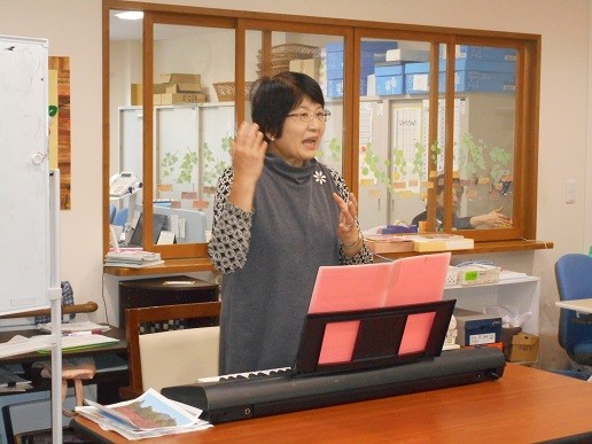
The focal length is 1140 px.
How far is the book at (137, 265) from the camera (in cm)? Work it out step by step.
Opposite edges: (104, 265), (163, 263)
True span ≈ 22.8 cm
Span in pixels = sqrt((163 - 104)^2 + (265 - 263)^2) = 59 px
Distance = focal length * true span / span in pixels = 1140 * 22.8 / 59 = 440.5 cm
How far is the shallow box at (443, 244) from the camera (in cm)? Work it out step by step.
Opposite edges: (413, 244), (474, 242)
True span ≈ 28.6 cm
Span in pixels = sqrt((474 - 413)^2 + (244 - 242)^2) = 61 px
Distance = focal length * true span / span in pixels = 1140 * 28.6 / 61 = 534.5 cm
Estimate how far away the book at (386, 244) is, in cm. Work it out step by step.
Opposite edges: (366, 243), (413, 243)
True span ≈ 21.2 cm
Span in pixels = 413 - 366 = 47 px
Distance = focal length * true span / span in pixels = 1140 * 21.2 / 47 = 514.2 cm
